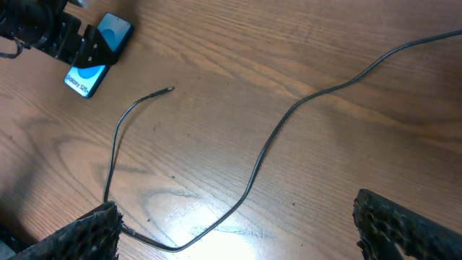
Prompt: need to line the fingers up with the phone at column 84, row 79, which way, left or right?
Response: Left

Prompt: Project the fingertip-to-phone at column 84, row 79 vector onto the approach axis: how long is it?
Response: Around 33.8 cm

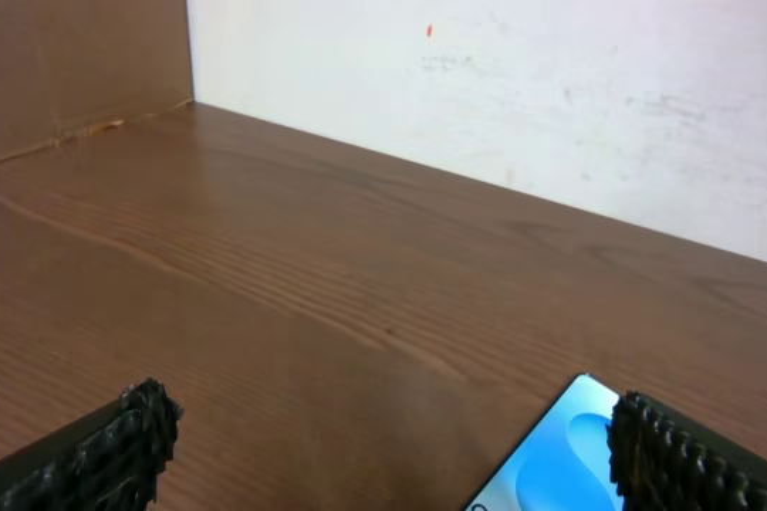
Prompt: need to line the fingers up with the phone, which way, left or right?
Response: Right

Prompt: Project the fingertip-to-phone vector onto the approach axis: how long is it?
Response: Around 11.1 cm

